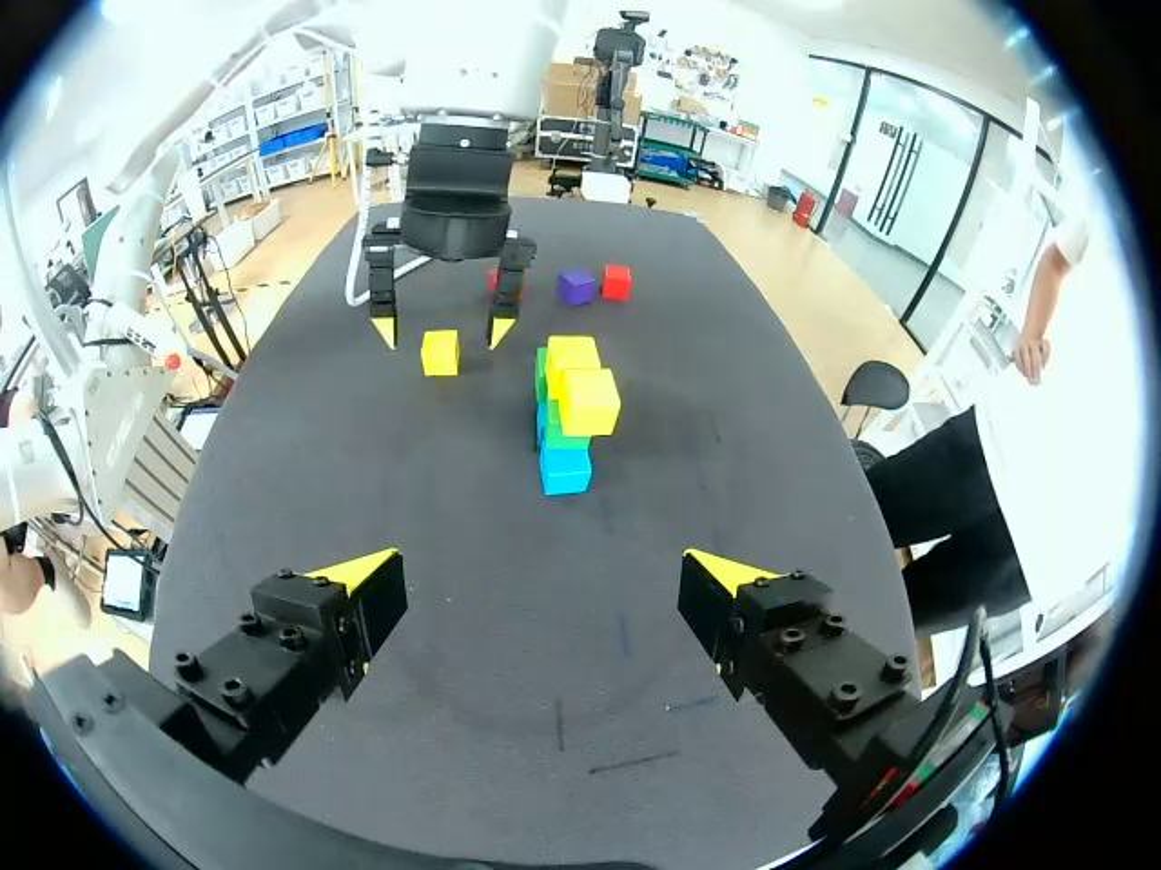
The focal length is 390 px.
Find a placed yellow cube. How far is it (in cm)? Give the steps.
Position in the image: (570, 352)
Edge pixels: (546, 367), (599, 367)
Size in pixels = 599 − 546 = 53 px
True size ≈ 3.2 cm
Depth = focal length × true size ÷ size in pixels = 390 × 3.2 ÷ 53 = 23.5 cm
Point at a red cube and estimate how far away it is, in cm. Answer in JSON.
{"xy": [619, 280], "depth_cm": 41.7}
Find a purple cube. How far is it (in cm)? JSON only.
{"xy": [577, 285], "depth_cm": 40.0}
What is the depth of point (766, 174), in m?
3.313
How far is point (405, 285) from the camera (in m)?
0.428
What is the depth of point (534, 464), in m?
0.289
